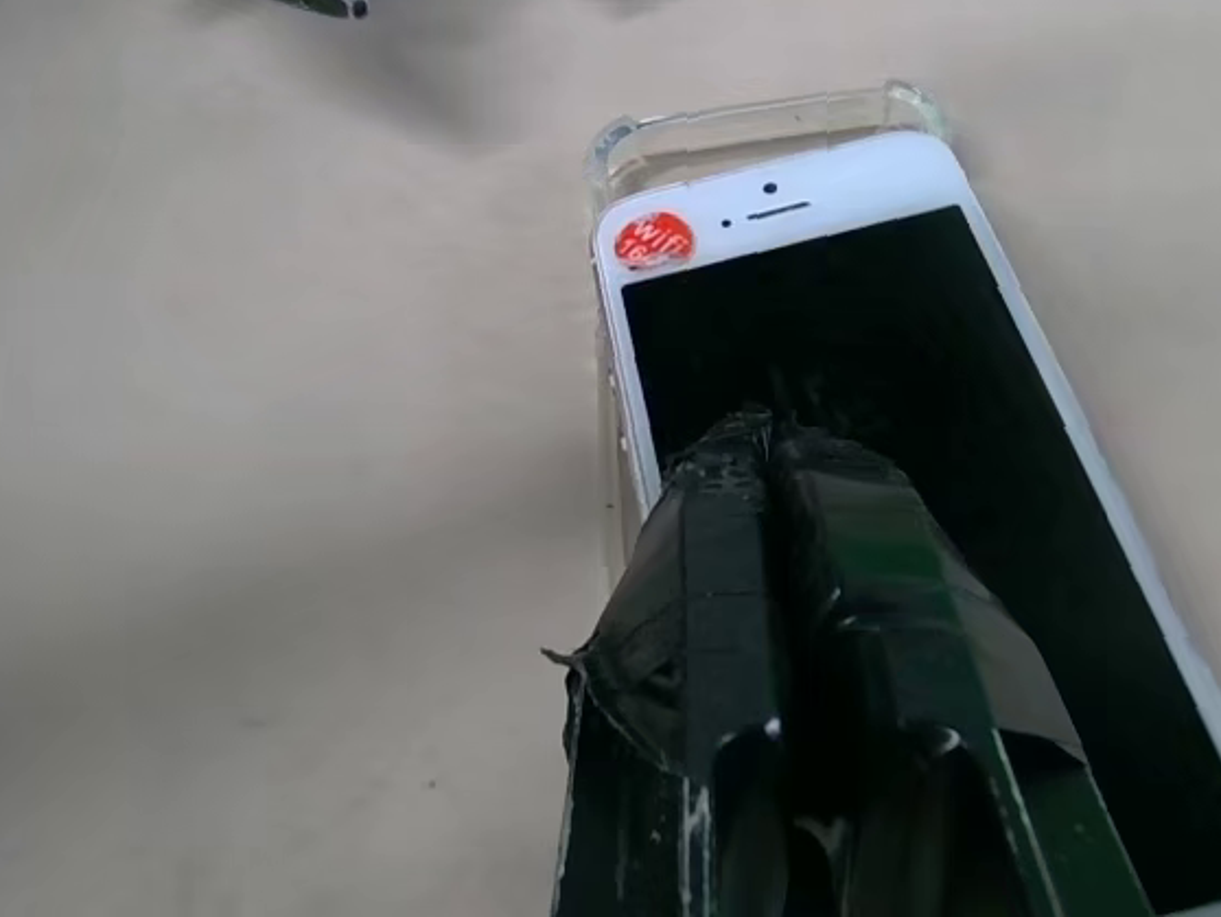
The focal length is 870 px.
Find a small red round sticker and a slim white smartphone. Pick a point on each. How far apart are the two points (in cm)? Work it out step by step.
Small red round sticker: pixel (650, 239), depth ~ 13.2 cm
Slim white smartphone: pixel (830, 287), depth ~ 12.6 cm
Offset in the image plane ~ 2.7 cm
Depth offset = 13.2 - 12.6 = 0.6 cm
Distance = sqrt(offset in the image plane**2 + depth offset**2) = sqrt(2.7**2 + 0.6**2) = 2.8 cm
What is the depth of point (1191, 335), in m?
0.122
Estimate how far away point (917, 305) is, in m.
0.123
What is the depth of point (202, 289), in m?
0.147
